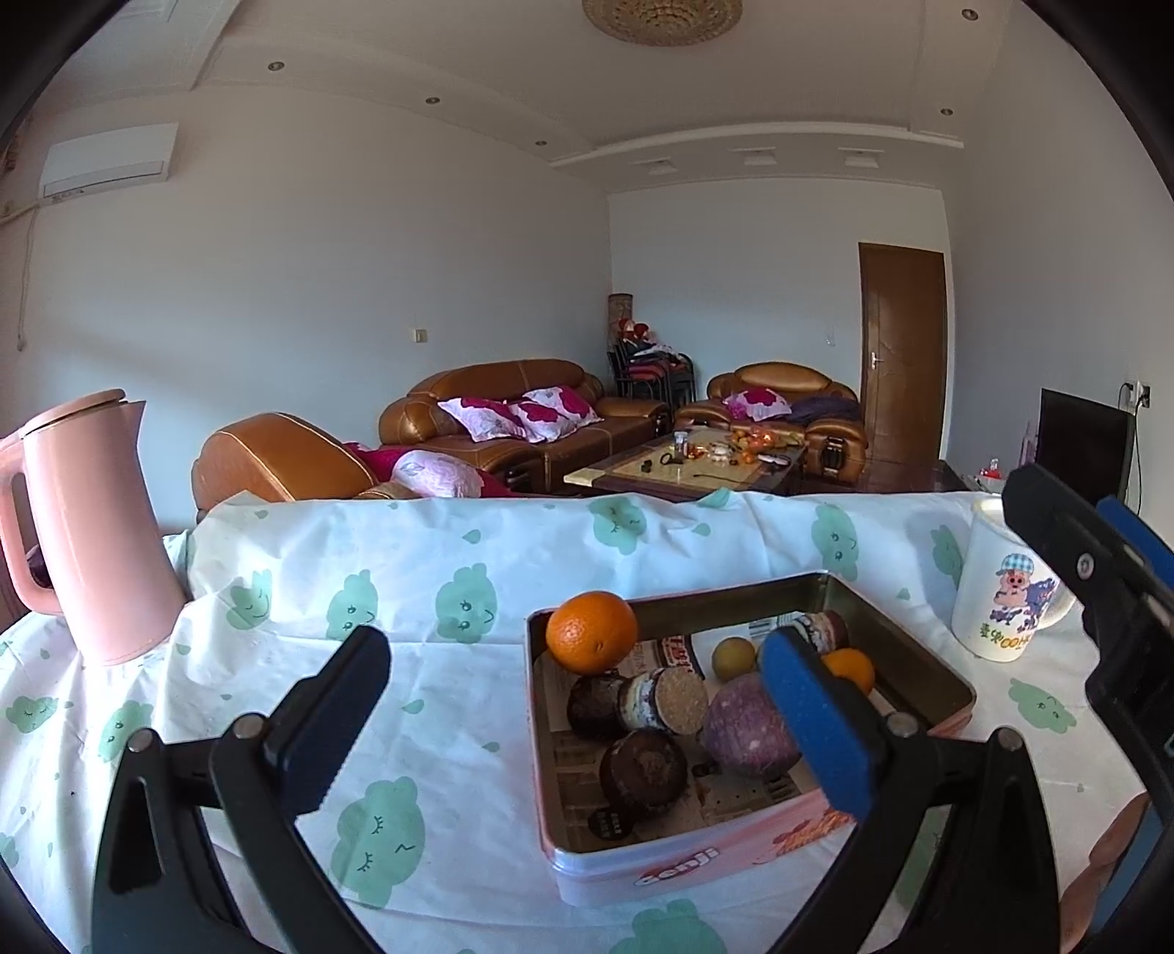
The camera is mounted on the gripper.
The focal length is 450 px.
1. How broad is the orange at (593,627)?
About 1.8 inches
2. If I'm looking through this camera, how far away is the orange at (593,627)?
About 8.3 inches
